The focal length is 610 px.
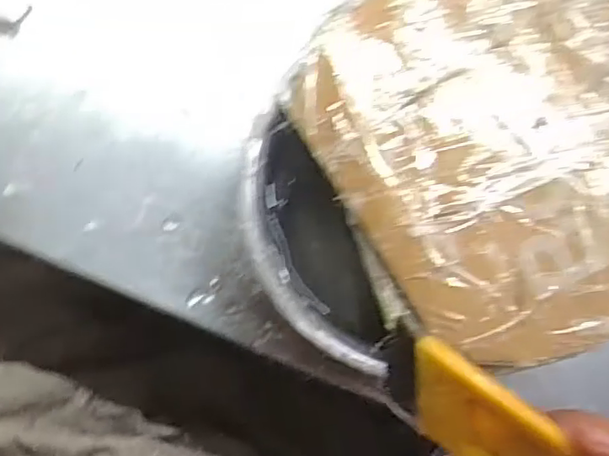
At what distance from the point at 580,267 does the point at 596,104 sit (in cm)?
8.9

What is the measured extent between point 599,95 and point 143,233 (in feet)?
0.87

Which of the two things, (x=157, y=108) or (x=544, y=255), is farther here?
(x=157, y=108)

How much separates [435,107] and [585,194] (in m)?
0.09

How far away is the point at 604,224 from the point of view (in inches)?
13.40

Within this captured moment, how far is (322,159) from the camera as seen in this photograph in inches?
12.82

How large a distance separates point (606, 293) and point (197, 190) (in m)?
0.23

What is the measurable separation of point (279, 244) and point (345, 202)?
0.04 m

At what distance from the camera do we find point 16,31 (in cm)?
36.8

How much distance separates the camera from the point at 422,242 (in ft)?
1.06

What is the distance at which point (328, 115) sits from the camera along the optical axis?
32.8 centimetres

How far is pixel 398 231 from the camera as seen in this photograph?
1.056ft

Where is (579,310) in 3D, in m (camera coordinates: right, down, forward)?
(0.138, 0.043, 0.328)

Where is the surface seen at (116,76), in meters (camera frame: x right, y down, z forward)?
(-0.121, -0.097, 0.381)

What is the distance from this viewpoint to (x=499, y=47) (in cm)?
35.3

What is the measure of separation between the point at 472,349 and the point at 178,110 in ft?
0.74

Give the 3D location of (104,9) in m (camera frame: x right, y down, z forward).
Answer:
(-0.130, -0.142, 0.387)

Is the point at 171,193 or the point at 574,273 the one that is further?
the point at 171,193

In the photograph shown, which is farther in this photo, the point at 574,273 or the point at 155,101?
the point at 155,101

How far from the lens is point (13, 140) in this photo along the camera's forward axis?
0.36 meters

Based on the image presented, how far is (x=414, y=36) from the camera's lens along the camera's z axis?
345mm
